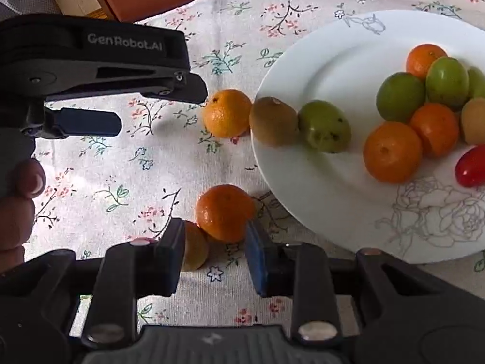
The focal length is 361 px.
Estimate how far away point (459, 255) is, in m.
0.133
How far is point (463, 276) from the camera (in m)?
0.136
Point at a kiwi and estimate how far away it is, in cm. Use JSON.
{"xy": [480, 121], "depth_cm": 15.9}
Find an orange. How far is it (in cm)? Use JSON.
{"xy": [227, 112], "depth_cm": 23.3}
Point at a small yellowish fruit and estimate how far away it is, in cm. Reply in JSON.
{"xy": [194, 246], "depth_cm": 18.6}
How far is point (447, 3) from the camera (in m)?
0.260
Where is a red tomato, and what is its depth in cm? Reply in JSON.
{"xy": [479, 164], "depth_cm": 14.9}
